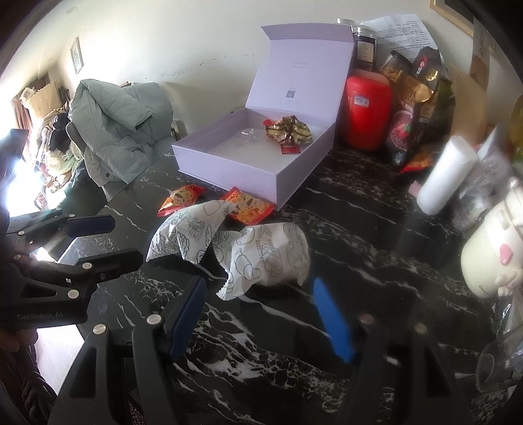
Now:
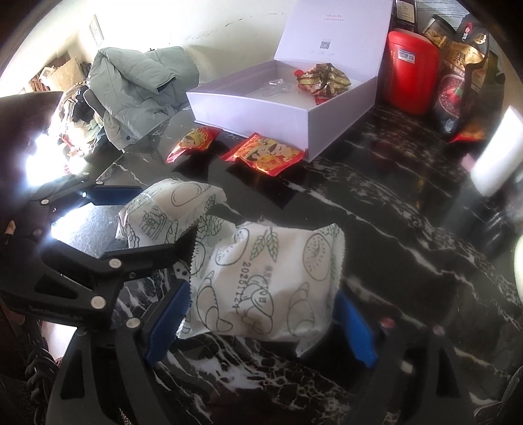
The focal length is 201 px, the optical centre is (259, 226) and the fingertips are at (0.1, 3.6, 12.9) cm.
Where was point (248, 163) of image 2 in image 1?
[231, 216]
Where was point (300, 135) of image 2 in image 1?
[270, 192]
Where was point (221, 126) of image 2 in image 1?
[203, 177]
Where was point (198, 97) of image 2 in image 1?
[182, 151]
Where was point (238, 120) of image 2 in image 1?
[219, 176]
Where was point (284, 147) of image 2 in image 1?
[258, 201]
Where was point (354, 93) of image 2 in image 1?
[313, 146]
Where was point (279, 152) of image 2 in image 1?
[254, 205]
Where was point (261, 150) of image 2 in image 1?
[240, 205]
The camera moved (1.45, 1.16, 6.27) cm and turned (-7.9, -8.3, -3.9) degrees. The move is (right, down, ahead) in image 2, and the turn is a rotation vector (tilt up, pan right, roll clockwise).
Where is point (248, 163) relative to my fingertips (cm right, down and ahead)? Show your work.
Same point in image 1: (231, 216)
Lens distortion: too large to triangulate
Depth by eye ≈ 18.0 cm
Right of the camera ≈ -1.1 cm
Down from the camera ≈ -5.8 cm
Offset = (right, down, depth) − fingertips = (-1.1, -5.8, 18.0) − (0.1, 3.6, 12.9) = (-1.2, -9.4, 5.1) cm
Is that point where the fingertips would close? no
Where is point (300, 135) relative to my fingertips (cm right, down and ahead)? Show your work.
Same point in image 1: (270, 192)
Lens distortion: too large to triangulate
Depth by eye ≈ 17.5 cm
Right of the camera ≈ 3.9 cm
Down from the camera ≈ -8.7 cm
Offset = (right, down, depth) − fingertips = (3.9, -8.7, 17.5) − (0.1, 3.6, 12.9) = (3.8, -12.3, 4.6) cm
Is that point where the fingertips would close? no
